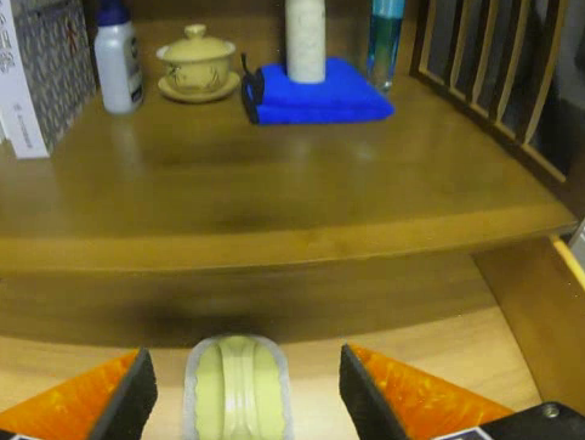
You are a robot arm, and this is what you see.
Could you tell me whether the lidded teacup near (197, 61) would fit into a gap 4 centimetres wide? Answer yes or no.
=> no
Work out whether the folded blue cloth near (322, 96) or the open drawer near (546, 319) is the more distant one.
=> the folded blue cloth
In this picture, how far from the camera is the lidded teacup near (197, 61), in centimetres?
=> roughly 35.6 centimetres
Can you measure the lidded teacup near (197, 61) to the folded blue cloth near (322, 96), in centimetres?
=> roughly 12.4 centimetres
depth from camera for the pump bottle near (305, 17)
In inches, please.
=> roughly 14.6 inches
